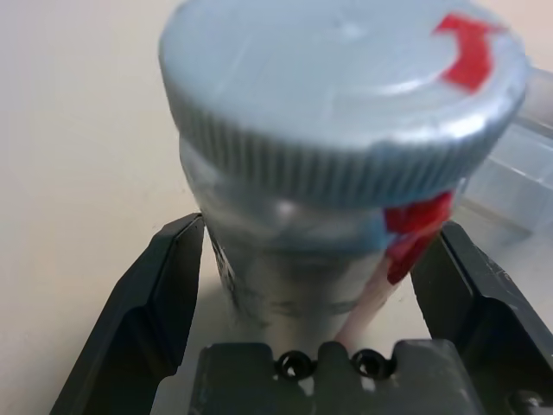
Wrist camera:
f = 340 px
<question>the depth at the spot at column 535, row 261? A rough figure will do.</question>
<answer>15 cm</answer>
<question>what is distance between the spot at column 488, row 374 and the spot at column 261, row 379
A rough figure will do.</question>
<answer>5 cm</answer>
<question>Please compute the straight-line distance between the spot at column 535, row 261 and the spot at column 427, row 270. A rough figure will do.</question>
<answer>8 cm</answer>
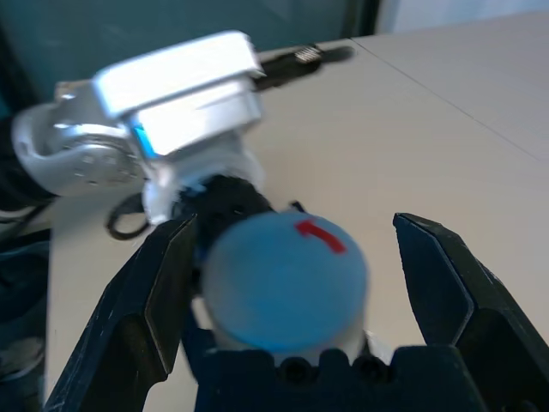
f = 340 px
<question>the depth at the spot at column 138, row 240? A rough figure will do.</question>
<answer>33 cm</answer>
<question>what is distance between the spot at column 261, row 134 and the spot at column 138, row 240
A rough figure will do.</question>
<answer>23 cm</answer>
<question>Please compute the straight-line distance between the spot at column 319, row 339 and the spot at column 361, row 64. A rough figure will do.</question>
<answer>65 cm</answer>
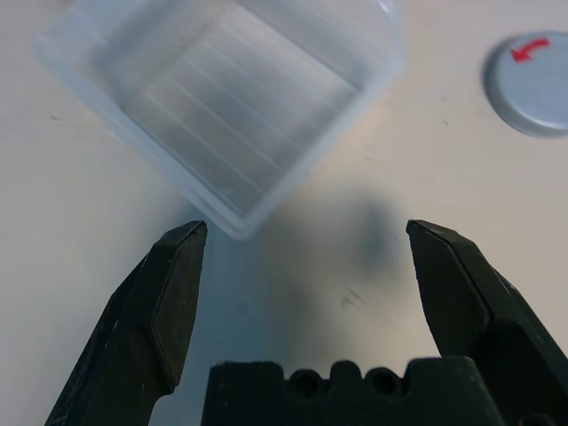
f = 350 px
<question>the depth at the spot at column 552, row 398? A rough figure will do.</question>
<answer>6 cm</answer>
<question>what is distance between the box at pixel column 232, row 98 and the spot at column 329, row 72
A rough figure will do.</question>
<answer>5 cm</answer>
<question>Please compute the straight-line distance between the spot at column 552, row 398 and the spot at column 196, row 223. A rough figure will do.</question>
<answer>10 cm</answer>
